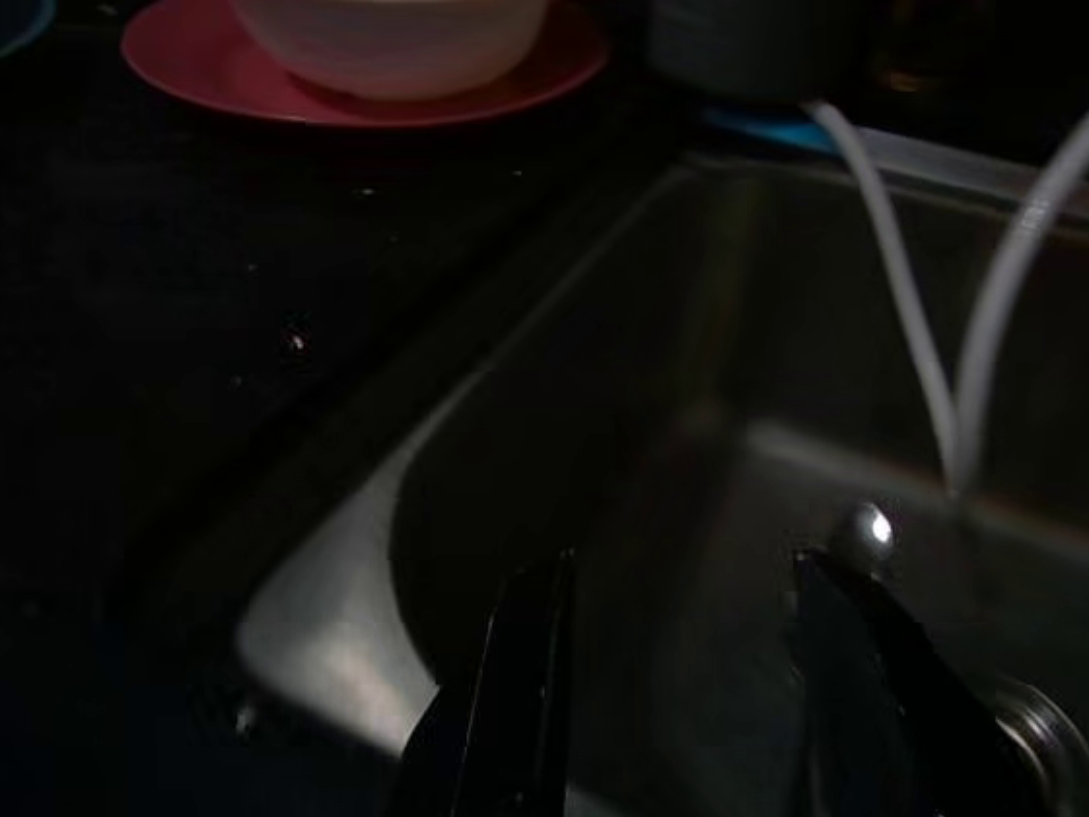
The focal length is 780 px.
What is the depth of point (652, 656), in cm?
43.3
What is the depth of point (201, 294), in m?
0.248
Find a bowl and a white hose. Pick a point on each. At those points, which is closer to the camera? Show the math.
Bowl: at (382, 49), depth ~ 31.2 cm
White hose: at (936, 388), depth ~ 41.5 cm
Depths: 31.2 < 41.5
Answer: bowl
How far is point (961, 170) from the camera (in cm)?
41.2
